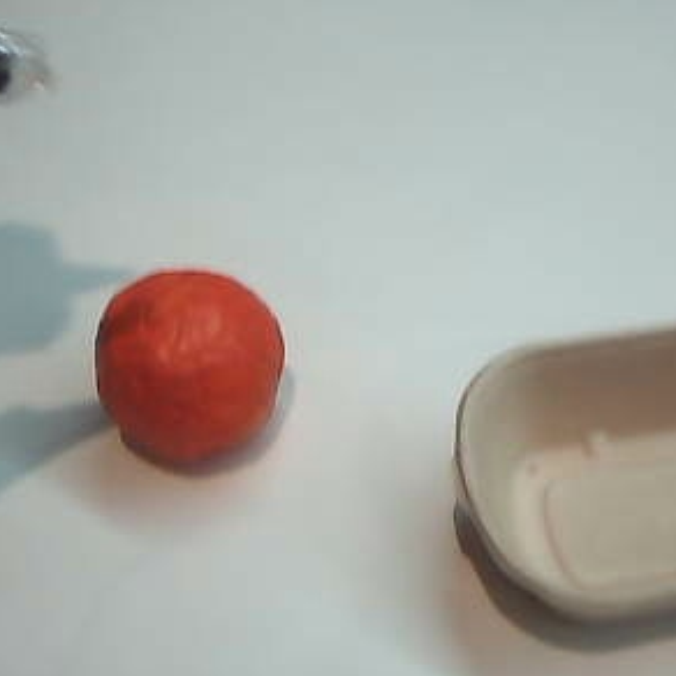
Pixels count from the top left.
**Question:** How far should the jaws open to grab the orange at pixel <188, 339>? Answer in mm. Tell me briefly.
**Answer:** Probably around 68 millimetres.

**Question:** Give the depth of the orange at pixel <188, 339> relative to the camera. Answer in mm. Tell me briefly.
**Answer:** About 386 millimetres.

